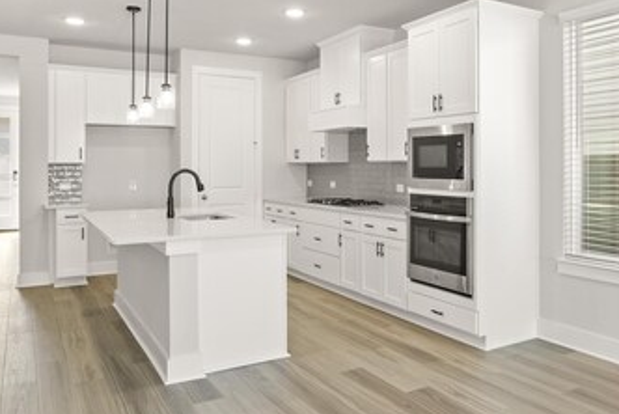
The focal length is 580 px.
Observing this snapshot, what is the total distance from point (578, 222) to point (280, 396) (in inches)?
89.4

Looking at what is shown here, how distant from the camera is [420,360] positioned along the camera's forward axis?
3712mm

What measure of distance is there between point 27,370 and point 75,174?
356 centimetres

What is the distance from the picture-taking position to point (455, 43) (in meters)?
3.92

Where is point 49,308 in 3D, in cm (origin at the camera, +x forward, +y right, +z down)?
(547, -224, 87)

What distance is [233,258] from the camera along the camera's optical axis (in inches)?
146

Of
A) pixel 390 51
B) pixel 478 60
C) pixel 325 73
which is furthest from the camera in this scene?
pixel 325 73

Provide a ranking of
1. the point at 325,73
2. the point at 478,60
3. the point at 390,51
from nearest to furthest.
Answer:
the point at 478,60
the point at 390,51
the point at 325,73

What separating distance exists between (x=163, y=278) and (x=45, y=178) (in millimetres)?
3475

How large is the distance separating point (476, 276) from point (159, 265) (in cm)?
206

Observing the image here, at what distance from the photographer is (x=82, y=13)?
5382 millimetres

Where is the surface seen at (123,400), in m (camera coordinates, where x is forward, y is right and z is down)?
(3.28, -0.96, 1.01)

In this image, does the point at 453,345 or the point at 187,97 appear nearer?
the point at 453,345

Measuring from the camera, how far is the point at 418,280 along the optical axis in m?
4.44

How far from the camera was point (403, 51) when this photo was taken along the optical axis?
16.1 ft

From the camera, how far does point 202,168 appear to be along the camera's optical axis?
6.90 meters

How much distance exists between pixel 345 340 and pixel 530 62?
2.38 meters

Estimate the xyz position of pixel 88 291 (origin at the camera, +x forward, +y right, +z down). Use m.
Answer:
(6.15, -2.15, 0.83)

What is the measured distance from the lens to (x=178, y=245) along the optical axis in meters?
3.48

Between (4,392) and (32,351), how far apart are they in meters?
0.76

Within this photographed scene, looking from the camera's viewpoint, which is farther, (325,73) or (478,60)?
(325,73)

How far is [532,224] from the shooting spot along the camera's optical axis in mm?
4040

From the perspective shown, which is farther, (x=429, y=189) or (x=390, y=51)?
(x=390, y=51)
